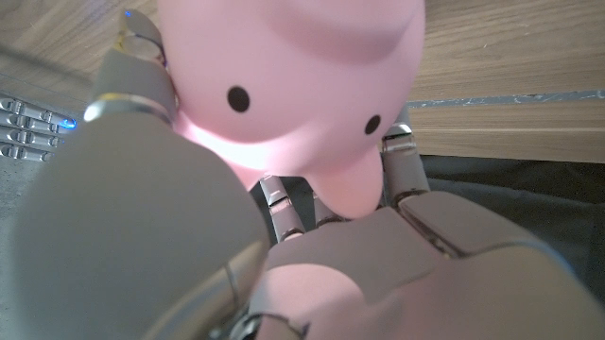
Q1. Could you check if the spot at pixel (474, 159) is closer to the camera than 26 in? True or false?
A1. true

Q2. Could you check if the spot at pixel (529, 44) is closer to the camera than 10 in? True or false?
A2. true

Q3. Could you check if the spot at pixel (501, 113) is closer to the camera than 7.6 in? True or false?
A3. false

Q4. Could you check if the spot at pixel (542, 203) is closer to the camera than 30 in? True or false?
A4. true

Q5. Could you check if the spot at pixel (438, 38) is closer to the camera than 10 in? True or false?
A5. true

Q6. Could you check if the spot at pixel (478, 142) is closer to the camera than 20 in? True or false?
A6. true

